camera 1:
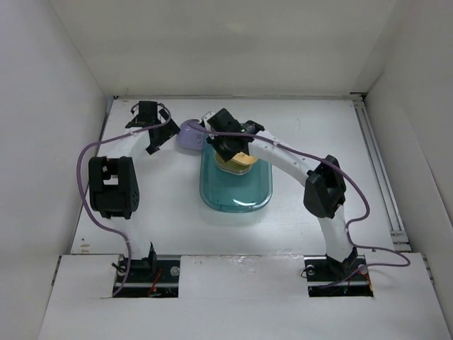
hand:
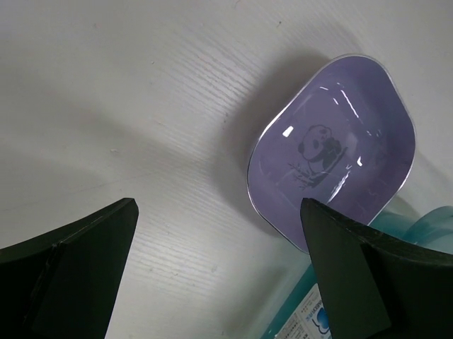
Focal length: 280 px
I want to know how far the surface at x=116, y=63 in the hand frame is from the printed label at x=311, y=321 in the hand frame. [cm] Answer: Approx. 25.2 centimetres
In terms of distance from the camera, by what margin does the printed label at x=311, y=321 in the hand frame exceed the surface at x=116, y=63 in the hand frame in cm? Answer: Approx. 6.7 centimetres
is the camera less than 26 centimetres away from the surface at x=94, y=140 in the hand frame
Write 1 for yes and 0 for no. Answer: 1
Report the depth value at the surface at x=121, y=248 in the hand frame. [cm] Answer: Approx. 13.1 centimetres
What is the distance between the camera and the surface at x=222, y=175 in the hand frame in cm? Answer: Approx. 22.0 centimetres
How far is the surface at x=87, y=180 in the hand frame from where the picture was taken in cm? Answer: Approx. 18.6 centimetres
